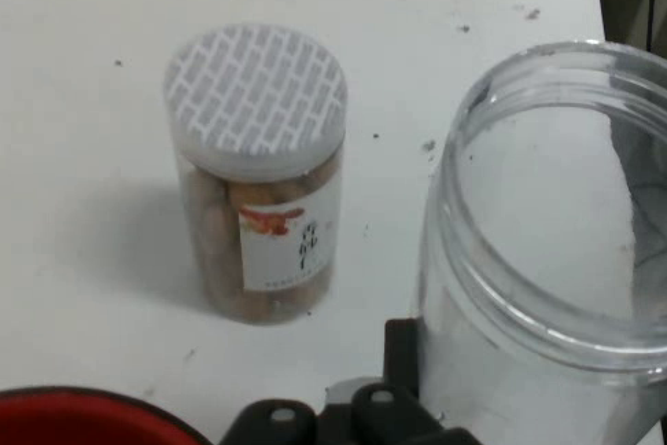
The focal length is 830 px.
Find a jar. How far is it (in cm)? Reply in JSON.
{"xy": [255, 92], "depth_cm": 29.3}
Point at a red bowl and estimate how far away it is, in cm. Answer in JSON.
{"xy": [39, 442], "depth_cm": 29.1}
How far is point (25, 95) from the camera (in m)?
0.43
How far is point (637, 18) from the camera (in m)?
1.28
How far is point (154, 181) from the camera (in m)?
0.41
